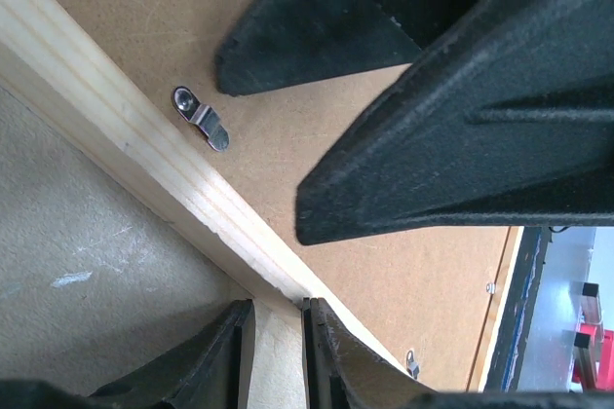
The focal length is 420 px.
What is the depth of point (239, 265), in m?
0.132
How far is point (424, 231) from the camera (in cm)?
24.8
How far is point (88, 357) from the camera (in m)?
0.111
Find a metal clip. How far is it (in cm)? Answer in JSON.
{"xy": [198, 112], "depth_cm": 12.0}
